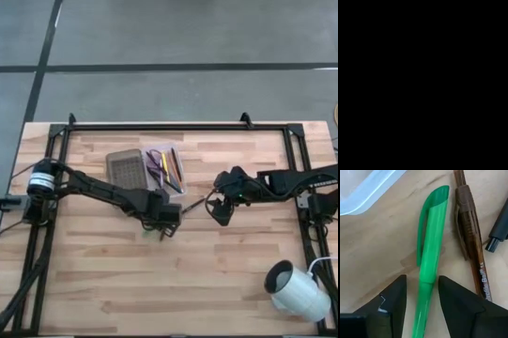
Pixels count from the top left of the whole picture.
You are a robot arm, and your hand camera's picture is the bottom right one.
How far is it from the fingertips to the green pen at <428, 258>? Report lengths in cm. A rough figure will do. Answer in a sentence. The Euclidean distance from the gripper fingertips to the green pen at <428, 258> is 2 cm.
